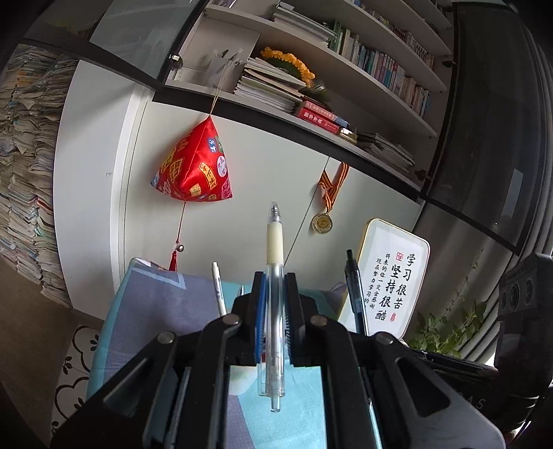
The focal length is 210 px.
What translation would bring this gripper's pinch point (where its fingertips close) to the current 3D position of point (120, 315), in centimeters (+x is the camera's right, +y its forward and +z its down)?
(-22.6, 9.1, 9.4)

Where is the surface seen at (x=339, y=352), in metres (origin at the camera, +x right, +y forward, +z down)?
(0.021, 0.060, 0.043)

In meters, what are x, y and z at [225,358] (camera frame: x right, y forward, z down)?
(-0.018, 0.061, 0.045)

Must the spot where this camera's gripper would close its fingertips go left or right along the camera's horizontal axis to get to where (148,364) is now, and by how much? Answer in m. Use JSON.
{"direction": "left", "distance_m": 0.044}

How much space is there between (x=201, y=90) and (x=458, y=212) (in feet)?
3.072

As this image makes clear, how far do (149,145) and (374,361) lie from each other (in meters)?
0.573

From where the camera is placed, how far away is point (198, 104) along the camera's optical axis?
441mm

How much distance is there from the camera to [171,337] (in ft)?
0.215

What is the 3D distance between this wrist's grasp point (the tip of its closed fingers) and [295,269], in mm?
594

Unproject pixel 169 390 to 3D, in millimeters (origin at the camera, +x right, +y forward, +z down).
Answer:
(-35, 46, 54)

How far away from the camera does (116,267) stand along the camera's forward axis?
51.0 cm

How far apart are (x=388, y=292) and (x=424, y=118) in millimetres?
889

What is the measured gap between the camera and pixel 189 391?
0.042 meters

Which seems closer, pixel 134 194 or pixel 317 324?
pixel 317 324

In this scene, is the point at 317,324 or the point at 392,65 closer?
the point at 317,324

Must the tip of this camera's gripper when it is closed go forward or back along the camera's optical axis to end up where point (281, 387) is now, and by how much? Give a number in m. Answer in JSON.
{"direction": "back", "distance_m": 0.043}

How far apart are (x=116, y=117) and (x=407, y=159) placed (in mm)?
1051

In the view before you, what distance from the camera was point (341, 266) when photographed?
766 millimetres

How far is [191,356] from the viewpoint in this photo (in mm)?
64

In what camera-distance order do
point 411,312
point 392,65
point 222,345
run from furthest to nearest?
point 392,65
point 411,312
point 222,345

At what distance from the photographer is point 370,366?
0.061 meters

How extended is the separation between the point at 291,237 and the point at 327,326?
1.898 ft

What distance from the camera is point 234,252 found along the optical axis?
0.622 metres

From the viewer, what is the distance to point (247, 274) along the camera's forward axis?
66.7 centimetres

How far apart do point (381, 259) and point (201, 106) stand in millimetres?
543

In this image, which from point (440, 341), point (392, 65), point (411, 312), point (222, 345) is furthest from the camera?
point (392, 65)
